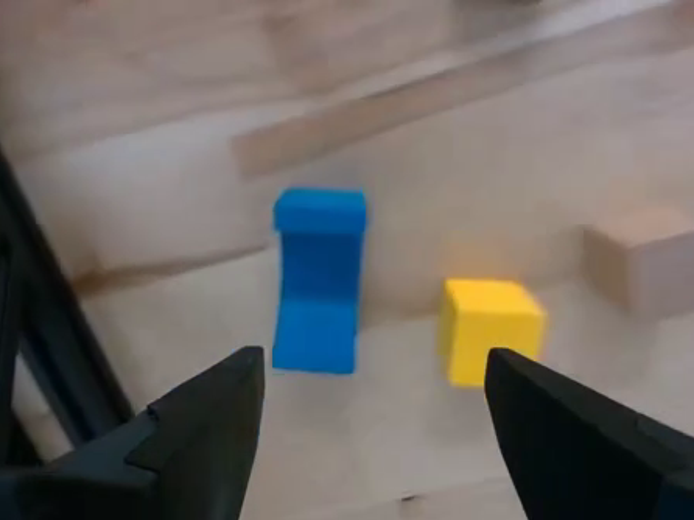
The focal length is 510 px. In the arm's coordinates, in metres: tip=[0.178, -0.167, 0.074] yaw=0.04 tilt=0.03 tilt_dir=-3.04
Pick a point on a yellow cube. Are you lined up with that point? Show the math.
Yellow cube: pixel (490, 326)
Where the gripper would land: (371, 253)
Error right in the picture ≈ 0.039 m
Error up in the picture ≈ -0.016 m
Picture right, in the arm's axes = (cos(yaw), sin(yaw)) = (cos(0.04), sin(0.04)) = (0.999, 0.040)
Picture up, in the arm's axes = (-sin(yaw), cos(yaw)) = (-0.040, 0.999)
Move = error right * picture right + error up * picture up = 0.039 * (0.999, 0.040) + (-0.016) * (-0.040, 0.999) = (0.040, -0.014) m
New position = tip + move = (0.178, -0.167) + (0.040, -0.014) = (0.218, -0.181) m
Distance to move = sqrt(0.040^2 + (-0.014)^2) = 0.042 m
Lined up (within 0.02 m)? 0.042 >= 0.02, so no
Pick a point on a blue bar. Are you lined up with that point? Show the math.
Blue bar: pixel (315, 281)
Where the gripper would land: (371, 253)
Error right in the picture ≈ -0.020 m
Error up in the picture ≈ -0.004 m
Picture right, in the arm's axes = (cos(yaw), sin(yaw)) = (cos(0.04), sin(0.04)) = (0.999, 0.040)
Picture up, in the arm's axes = (-sin(yaw), cos(yaw)) = (-0.040, 0.999)
Move = error right * picture right + error up * picture up = -0.020 * (0.999, 0.040) + (-0.004) * (-0.040, 0.999) = (-0.020, -0.005) m
New position = tip + move = (0.178, -0.167) + (-0.020, -0.005) = (0.158, -0.172) m
Distance to move = sqrt((-0.020)^2 + (-0.005)^2) = 0.021 m
Lined up (within 0.02 m)? 0.021 >= 0.02, so no
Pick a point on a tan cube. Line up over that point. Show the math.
Tan cube: pixel (652, 267)
Where the gripper would land: (371, 253)
Error right in the picture ≈ 0.095 m
Error up in the picture ≈ 0.003 m
Picture right, in the arm's axes = (cos(yaw), sin(yaw)) = (cos(0.04), sin(0.04)) = (0.999, 0.040)
Picture up, in the arm's axes = (-sin(yaw), cos(yaw)) = (-0.040, 0.999)
Move = error right * picture right + error up * picture up = 0.095 * (0.999, 0.040) + 0.003 * (-0.040, 0.999) = (0.095, 0.007) m
New position = tip + move = (0.178, -0.167) + (0.095, 0.007) = (0.273, -0.160) m
Distance to move = sqrt(0.095^2 + 0.007^2) = 0.095 m
Lined up already (within 0.02 m)? 0.095 >= 0.02, so no
